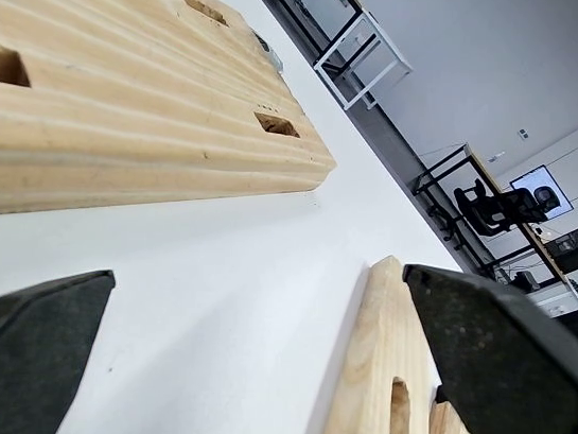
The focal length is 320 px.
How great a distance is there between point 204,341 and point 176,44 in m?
0.132

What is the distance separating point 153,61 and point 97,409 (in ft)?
0.396

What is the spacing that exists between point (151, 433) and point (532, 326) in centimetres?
9.4

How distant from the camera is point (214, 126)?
0.134 m

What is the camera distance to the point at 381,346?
154mm

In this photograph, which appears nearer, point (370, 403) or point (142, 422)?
point (142, 422)

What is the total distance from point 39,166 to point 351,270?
18.7cm

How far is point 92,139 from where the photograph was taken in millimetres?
84

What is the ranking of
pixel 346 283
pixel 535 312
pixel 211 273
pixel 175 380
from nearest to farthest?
pixel 535 312 → pixel 175 380 → pixel 211 273 → pixel 346 283

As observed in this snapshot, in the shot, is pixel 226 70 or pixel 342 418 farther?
pixel 226 70

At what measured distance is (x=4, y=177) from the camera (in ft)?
0.245

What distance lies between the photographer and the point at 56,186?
3.46 inches

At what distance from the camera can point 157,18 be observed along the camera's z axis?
15.2 centimetres

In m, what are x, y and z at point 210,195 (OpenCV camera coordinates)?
(-0.038, -0.010, 0.153)

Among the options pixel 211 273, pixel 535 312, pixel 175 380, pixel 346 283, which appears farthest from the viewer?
pixel 346 283

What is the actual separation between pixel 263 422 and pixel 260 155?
4.35 inches

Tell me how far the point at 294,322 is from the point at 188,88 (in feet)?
0.376

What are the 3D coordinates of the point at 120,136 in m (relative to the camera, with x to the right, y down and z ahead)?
(-0.048, -0.023, 0.090)

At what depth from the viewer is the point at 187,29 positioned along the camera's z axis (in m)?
0.170

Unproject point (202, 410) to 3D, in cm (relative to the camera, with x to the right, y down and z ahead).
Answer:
(-2.8, 6.1, 9.7)

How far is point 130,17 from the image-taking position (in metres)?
0.134

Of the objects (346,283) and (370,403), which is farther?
(346,283)

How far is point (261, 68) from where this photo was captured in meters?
0.222
